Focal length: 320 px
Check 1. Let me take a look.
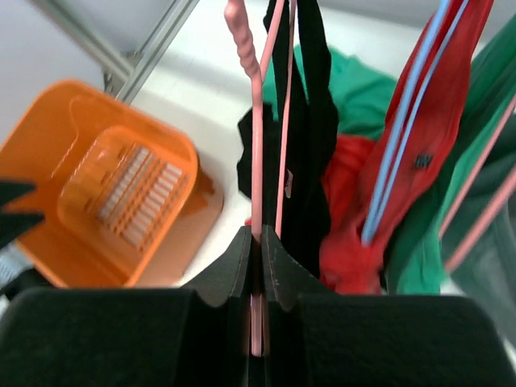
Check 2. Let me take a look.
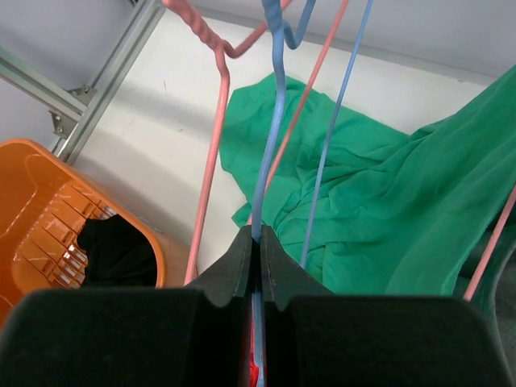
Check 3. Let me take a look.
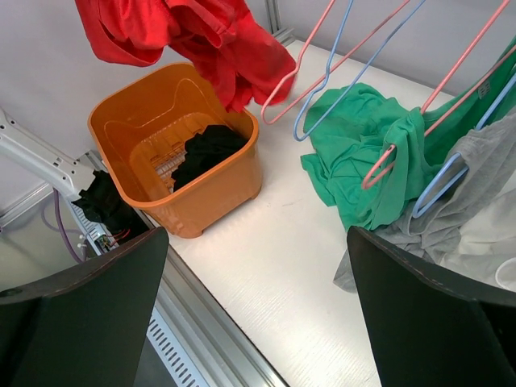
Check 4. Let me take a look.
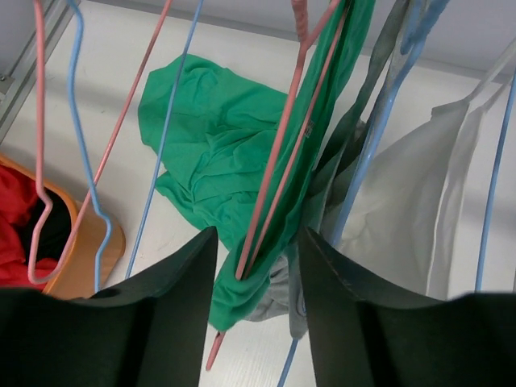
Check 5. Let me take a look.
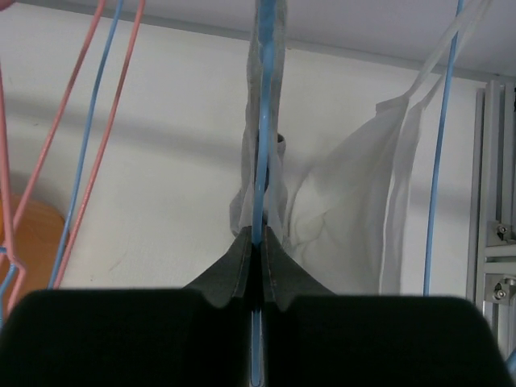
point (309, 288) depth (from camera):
3 inches.
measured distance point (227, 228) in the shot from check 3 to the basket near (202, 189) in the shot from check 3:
6 inches.
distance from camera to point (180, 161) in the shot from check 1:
24 inches.
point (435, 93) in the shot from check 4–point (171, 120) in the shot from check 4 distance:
20 inches.
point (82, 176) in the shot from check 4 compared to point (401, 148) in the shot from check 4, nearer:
Point (401, 148) in the shot from check 4.
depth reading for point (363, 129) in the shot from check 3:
27 inches.
